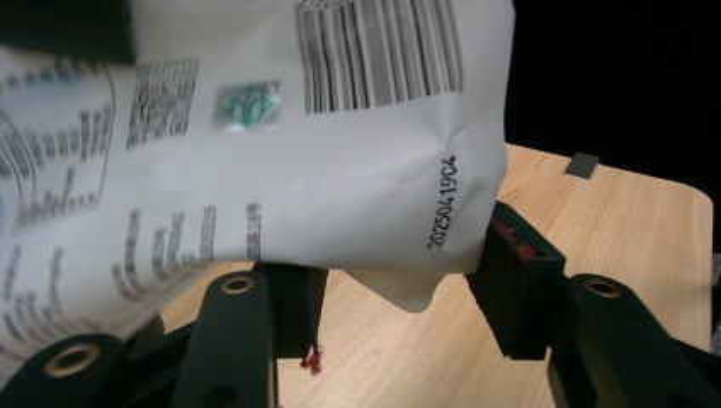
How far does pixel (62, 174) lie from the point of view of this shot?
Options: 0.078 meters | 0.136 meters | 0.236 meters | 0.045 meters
0.078 meters
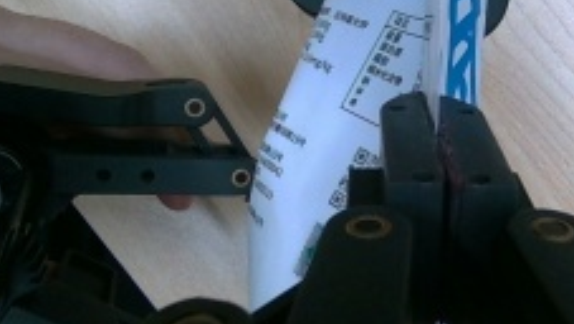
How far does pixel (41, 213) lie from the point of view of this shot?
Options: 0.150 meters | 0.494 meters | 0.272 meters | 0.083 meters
0.150 meters
